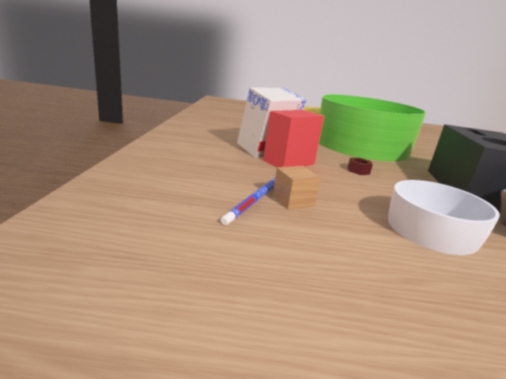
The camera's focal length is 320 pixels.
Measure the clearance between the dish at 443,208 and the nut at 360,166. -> 8.6 centimetres
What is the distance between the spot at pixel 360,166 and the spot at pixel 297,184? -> 14.3 centimetres
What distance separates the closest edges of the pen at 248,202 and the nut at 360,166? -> 10.1 centimetres
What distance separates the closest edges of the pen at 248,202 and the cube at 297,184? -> 0.5 centimetres
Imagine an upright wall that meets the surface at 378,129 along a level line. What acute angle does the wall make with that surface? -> 1°
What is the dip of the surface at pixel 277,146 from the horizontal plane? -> 90°
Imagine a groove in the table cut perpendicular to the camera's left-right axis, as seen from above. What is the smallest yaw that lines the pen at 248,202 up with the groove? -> 23°
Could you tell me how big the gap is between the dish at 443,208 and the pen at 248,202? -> 10.7 centimetres
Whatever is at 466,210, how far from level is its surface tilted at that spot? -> 85°
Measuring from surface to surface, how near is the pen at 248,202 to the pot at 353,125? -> 16.2 centimetres
